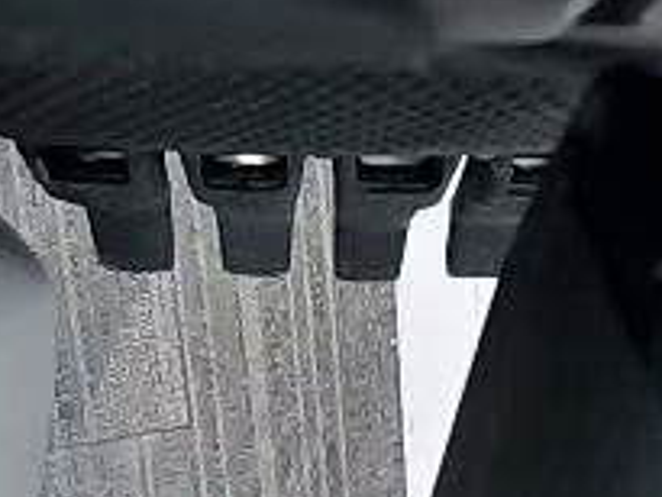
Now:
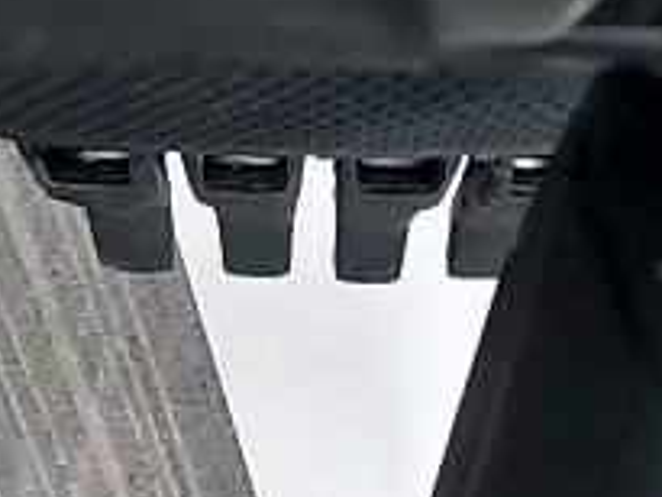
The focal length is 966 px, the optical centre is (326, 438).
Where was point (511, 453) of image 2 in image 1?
on the gripper
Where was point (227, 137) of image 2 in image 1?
on the gripper
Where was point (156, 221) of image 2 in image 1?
on the gripper
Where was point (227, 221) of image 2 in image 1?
on the gripper
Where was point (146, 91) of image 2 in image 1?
on the gripper
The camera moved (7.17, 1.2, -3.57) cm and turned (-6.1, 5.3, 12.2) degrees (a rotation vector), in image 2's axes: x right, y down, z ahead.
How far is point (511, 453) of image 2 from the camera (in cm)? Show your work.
In image 1: it moves with the camera, so can't triangulate
Depth by eye ≈ 4.8 cm
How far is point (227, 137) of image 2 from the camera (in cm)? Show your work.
In image 1: it moves with the camera, so can't triangulate
Depth by eye ≈ 9.3 cm
